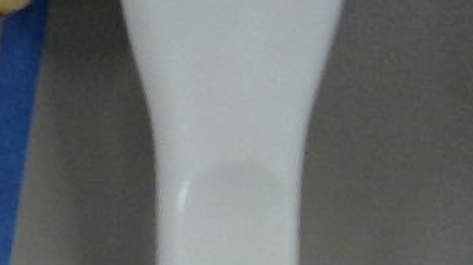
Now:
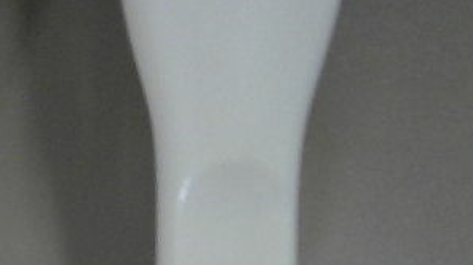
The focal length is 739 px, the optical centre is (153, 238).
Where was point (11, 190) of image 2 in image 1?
[113, 177]
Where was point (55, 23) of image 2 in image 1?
out of view
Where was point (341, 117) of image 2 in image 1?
out of view
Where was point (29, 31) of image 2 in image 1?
out of view
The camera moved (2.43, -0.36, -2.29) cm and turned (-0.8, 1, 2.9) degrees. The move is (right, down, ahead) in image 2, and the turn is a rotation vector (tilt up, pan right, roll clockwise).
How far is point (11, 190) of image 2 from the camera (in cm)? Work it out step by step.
Same point in image 1: (113, 177)
Lens distortion: small
Without the rotation = (113, 177) rotated by (0.8, -1, -2.9) degrees = (97, 169)
Disparity in x = 97 - 11 = 86 px
Pixels from centre = 97 - 153 = -56 px
Depth = (focal length · move right - pixels from centre · move ahead) / disparity = (739 · 2.43 - (-56) · (-2.29)) / 86 = (1795.77 - 128.24) / 86 = 1667.53 / 86 = 19.4 cm
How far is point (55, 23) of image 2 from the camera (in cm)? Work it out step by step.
Same point in image 1: out of view, so can't triangulate
Depth by eye ≈ 18.3 cm
